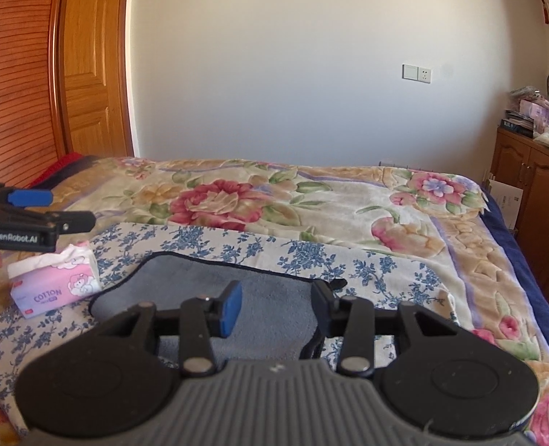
Out of the surface at [60, 319] and the surface at [93, 120], the one further from the camera is the surface at [93, 120].
The real-world distance between the surface at [349, 76] and the surface at [93, 120] is approximately 154 centimeters.
The camera sees the surface at [290, 41] at a depth of 122 centimeters.
The distance from the surface at [196, 345] to the surface at [290, 41] is 154 centimeters.
The surface at [326, 140] has a depth from the camera of 144 centimeters.
